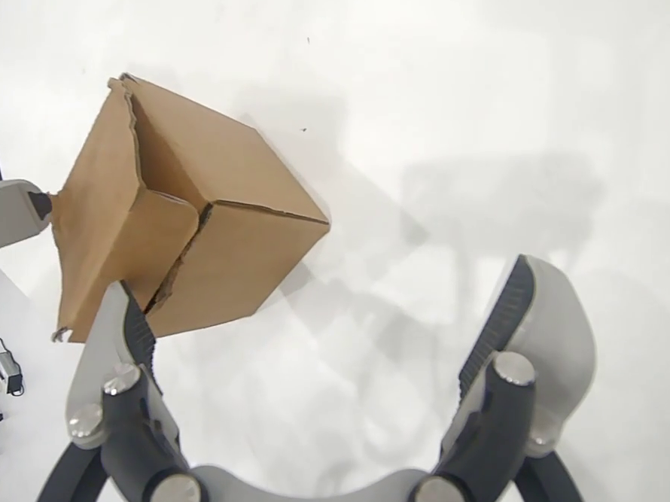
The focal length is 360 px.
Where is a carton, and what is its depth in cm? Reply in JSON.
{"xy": [176, 200], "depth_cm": 11.5}
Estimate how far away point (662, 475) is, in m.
0.12
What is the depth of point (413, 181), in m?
0.16
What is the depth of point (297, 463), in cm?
19.6
